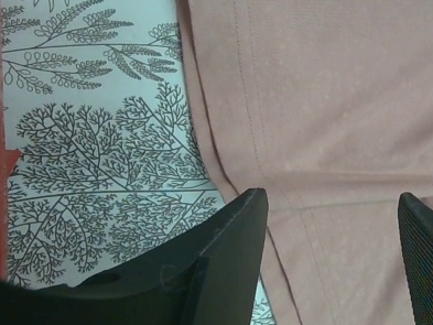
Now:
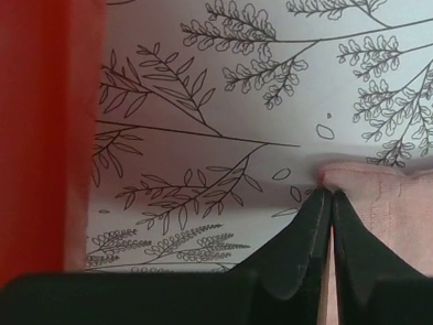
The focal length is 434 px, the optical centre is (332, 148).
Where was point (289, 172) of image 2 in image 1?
out of view
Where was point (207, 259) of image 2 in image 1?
[96, 40]
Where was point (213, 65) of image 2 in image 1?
out of view
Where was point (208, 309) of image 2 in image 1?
on the gripper
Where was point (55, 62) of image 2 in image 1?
out of view
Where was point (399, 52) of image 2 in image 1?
out of view
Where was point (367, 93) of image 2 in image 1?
out of view
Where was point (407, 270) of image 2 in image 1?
on the gripper
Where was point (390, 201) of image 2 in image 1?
out of view
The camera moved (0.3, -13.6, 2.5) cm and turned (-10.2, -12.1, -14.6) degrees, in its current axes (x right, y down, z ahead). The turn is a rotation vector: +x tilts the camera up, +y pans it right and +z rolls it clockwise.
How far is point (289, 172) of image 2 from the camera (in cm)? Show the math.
In image 1: out of view, so can't triangulate
Estimated depth: about 14.4 cm
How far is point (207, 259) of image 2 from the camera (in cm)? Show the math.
In image 1: (96, 40)
Lens distortion: small
With the camera's turn undone = (96, 40) rotated by (10.2, 12.1, 14.6) degrees = (234, -79)
Shift in y = -79 - 259 = -338 px
Pixels from centre = -79 - 148 = -227 px
Depth = (focal length * move down - pixels from centre * move ahead) / shift = (434 * (-13.6) - (-227) * 2.5) / (-338) = (-5902.4 - (-567.5)) / (-338) = -5334.9 / (-338) = 15.8 cm
